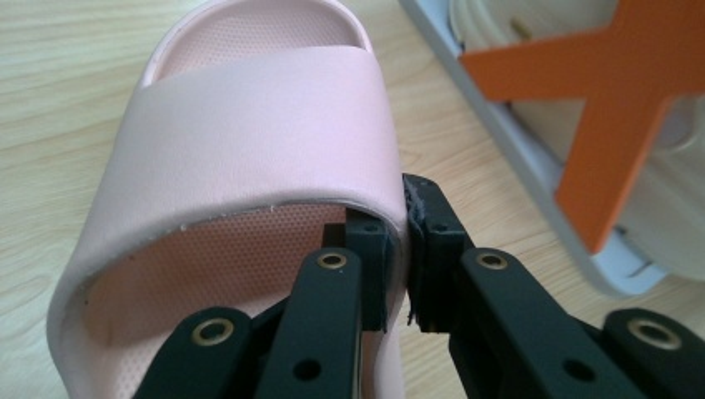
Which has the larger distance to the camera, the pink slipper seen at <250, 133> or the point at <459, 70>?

point at <459, 70>

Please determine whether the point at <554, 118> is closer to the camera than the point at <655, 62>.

no

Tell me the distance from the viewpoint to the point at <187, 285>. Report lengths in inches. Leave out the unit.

5.1

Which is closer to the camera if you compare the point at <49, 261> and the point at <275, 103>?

point at <275, 103>

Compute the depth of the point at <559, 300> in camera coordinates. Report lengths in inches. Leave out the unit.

7.7

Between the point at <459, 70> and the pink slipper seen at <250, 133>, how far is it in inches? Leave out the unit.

7.4

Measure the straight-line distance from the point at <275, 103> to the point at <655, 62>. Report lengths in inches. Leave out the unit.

6.1

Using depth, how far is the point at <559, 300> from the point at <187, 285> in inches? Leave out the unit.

7.3

